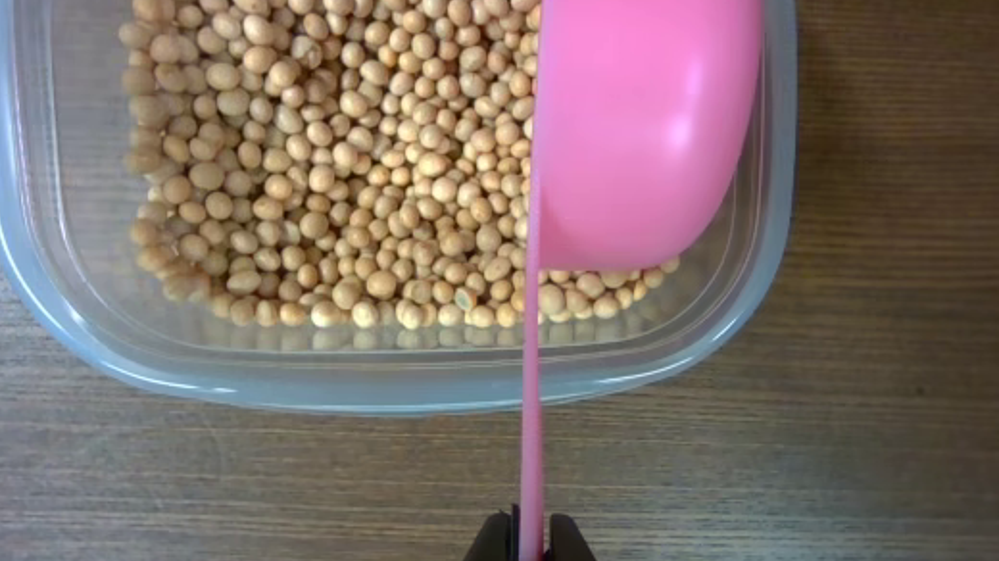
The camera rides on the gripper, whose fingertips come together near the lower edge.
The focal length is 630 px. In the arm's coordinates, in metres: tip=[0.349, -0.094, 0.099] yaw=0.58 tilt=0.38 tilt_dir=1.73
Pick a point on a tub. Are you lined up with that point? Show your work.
Tub: pixel (39, 300)
Going straight down, the gripper lands at: (478, 395)
Gap right in the image ≈ -0.088 m
Gap up in the image ≈ 0.036 m
Image right, in the arm's axes = (cos(yaw), sin(yaw)) = (cos(0.58), sin(0.58)) = (0.836, 0.548)
Image up, in the arm's axes = (-sin(yaw), cos(yaw)) = (-0.548, 0.836)
Move = gap right · image right + gap up · image up = -0.088 · (0.836, 0.548) + 0.036 · (-0.548, 0.836) = (-0.093, -0.018) m
Goal = tip + move = (0.349, -0.094) + (-0.093, -0.018) = (0.256, -0.112) m
Length of the move = √((-0.093)² + (-0.018)²) = 0.095 m
Lined up (within 0.02 m)? 0.095 ≥ 0.02, so no
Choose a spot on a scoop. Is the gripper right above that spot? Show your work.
Scoop: pixel (638, 127)
Going straight down, the gripper lands at: (478, 395)
Gap right in the image ≈ 0.016 m
Gap up in the image ≈ 0.063 m
Image right, in the arm's axes = (cos(yaw), sin(yaw)) = (cos(0.58), sin(0.58)) = (0.836, 0.548)
Image up, in the arm's axes = (-sin(yaw), cos(yaw)) = (-0.548, 0.836)
Move = gap right · image right + gap up · image up = 0.016 · (0.836, 0.548) + 0.063 · (-0.548, 0.836) = (-0.021, 0.061) m
Goal = tip + move = (0.349, -0.094) + (-0.021, 0.061) = (0.328, -0.033) m
Length of the move = √((-0.021)² + 0.061²) = 0.065 m
Lined up (within 0.02 m)? 0.065 ≥ 0.02, so no
